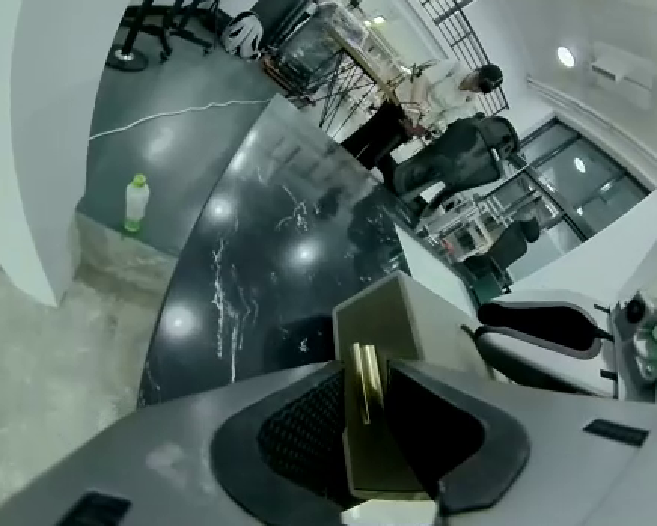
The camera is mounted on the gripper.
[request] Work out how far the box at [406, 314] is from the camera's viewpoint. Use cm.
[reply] Approximately 12 cm.
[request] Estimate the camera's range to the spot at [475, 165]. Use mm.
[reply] It's roughly 1090 mm from the lens.
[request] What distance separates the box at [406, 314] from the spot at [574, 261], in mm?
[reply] ~5103 mm
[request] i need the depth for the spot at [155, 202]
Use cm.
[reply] Looks like 69 cm.
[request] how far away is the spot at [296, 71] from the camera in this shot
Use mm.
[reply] That's 1982 mm.
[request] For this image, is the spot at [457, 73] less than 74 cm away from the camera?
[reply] no
